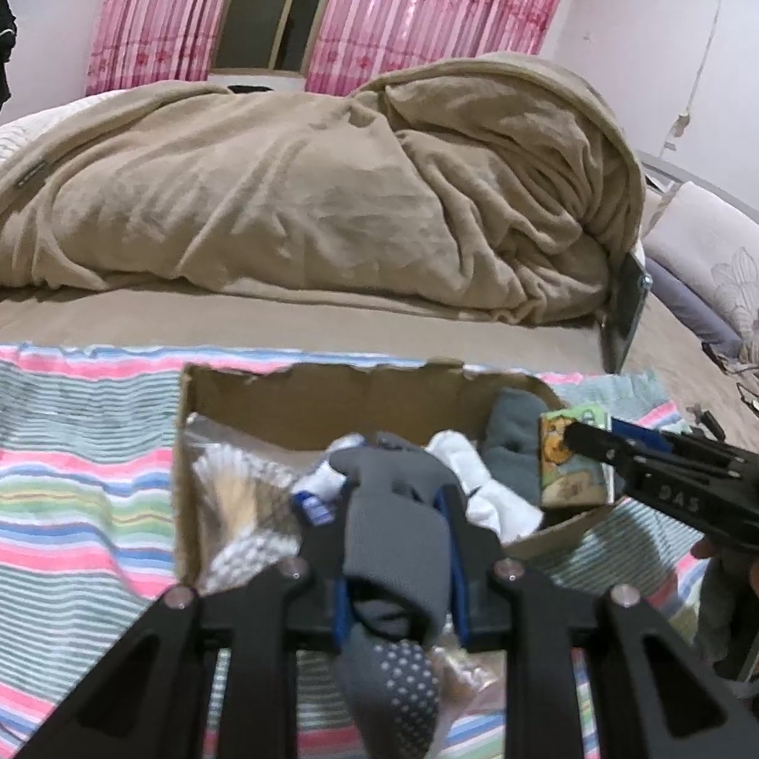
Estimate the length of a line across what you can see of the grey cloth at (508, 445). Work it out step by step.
True size ≈ 3.8 cm
Edges: (483, 443), (539, 448)
Size in the image = √((539 − 483)² + (448 − 443)²) = 56 px
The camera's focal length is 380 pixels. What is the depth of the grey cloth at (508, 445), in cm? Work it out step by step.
Distance from the camera = focal length × true size ÷ size in the image = 380 × 3.8 ÷ 56 = 25.8 cm
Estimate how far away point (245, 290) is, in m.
0.397
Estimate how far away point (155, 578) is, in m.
0.158
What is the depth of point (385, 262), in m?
0.423
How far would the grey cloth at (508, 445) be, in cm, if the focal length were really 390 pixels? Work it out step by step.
Distance from the camera = focal length × true size ÷ size in the image = 390 × 3.8 ÷ 56 = 26.5 cm
